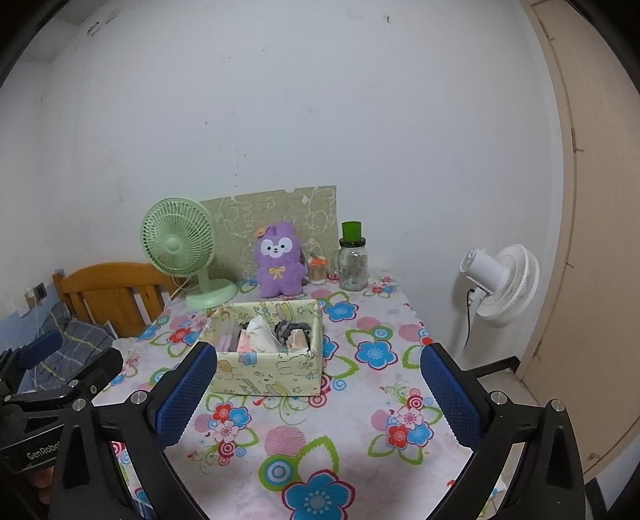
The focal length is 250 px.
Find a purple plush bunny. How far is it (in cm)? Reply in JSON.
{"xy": [281, 271], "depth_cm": 66.8}
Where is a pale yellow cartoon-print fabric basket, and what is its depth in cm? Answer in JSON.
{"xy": [243, 374], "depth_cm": 33.5}
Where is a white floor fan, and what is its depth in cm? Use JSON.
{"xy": [507, 279], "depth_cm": 60.5}
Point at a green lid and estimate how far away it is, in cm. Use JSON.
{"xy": [352, 230], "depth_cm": 62.7}
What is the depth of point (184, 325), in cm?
57.2
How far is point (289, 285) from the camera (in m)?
0.675
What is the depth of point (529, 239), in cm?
76.6
